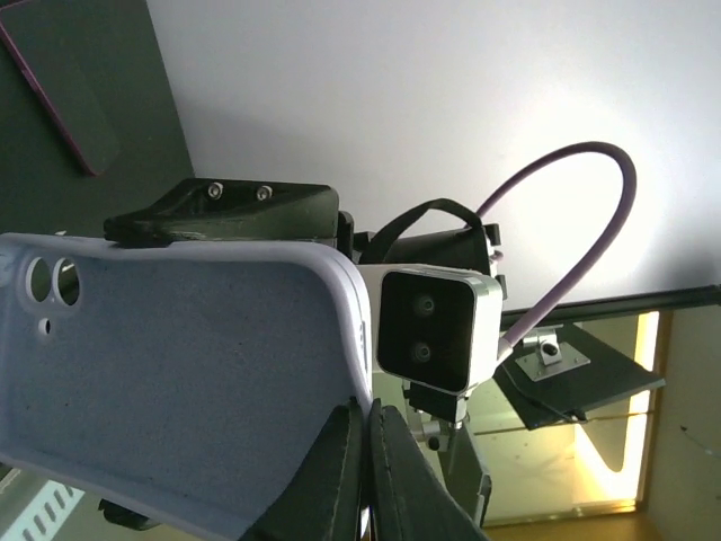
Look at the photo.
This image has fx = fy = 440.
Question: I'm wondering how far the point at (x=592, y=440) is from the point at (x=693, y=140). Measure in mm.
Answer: 2396 millimetres

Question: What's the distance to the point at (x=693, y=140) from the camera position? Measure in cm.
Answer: 73.3 centimetres

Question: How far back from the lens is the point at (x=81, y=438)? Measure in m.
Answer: 0.137 metres

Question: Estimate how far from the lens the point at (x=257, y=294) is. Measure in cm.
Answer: 10.9 centimetres

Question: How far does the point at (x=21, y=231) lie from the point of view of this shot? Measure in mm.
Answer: 344 millimetres

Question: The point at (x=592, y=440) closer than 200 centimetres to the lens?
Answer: no

